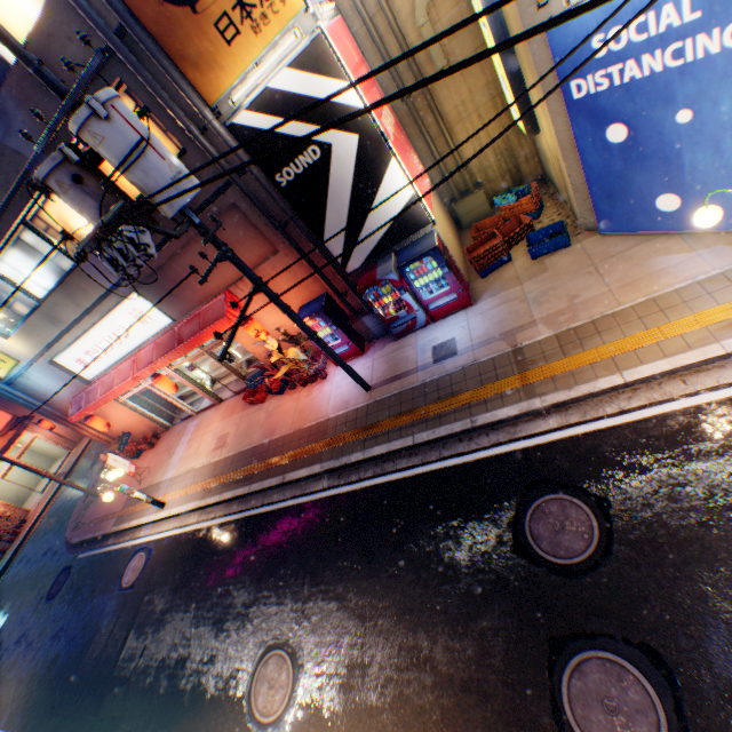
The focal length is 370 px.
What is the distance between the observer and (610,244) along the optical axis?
830 centimetres

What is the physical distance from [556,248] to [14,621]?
2442 cm

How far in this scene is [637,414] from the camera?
6043 millimetres

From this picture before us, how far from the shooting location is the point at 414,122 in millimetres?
10391

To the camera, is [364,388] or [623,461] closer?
[623,461]

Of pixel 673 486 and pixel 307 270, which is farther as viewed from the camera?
pixel 307 270

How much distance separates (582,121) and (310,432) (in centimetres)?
944

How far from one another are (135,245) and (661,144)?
879 cm

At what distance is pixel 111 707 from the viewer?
905 centimetres

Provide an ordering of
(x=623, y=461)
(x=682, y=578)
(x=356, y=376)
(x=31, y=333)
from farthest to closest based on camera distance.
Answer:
(x=31, y=333) > (x=356, y=376) > (x=623, y=461) > (x=682, y=578)

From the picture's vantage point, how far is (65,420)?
16859mm

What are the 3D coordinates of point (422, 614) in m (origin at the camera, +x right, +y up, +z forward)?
(0.95, -4.17, 6.14)

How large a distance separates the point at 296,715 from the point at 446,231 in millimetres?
11365

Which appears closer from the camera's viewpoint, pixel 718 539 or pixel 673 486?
pixel 718 539

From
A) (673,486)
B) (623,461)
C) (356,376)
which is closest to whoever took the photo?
(673,486)

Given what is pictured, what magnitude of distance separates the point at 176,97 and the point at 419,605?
10.9 metres

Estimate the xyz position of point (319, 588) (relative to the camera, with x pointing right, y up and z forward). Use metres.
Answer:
(-0.96, -4.62, 7.61)

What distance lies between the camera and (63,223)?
11.0 metres

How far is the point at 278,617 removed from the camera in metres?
7.78

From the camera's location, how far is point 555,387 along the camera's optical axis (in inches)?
275

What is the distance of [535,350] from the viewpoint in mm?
7750

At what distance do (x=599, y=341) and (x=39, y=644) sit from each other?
1991 centimetres

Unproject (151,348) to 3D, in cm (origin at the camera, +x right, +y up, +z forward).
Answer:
(-753, 62, 1286)
